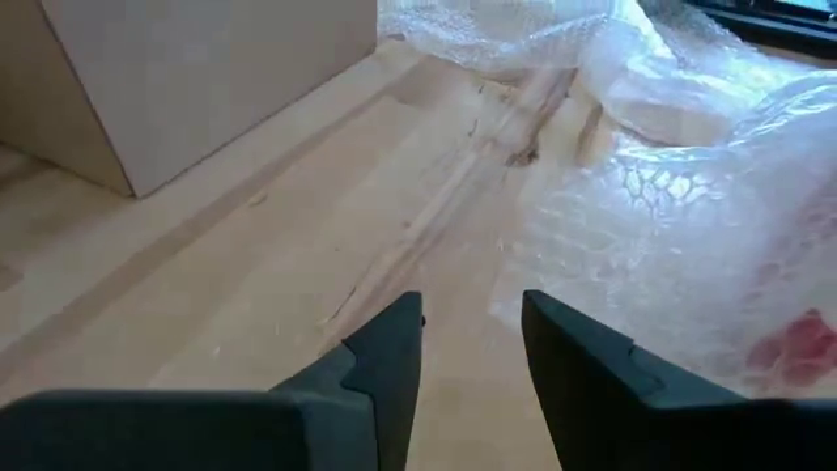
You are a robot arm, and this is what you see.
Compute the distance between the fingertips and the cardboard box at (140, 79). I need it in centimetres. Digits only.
20.1
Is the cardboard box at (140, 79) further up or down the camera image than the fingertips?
up
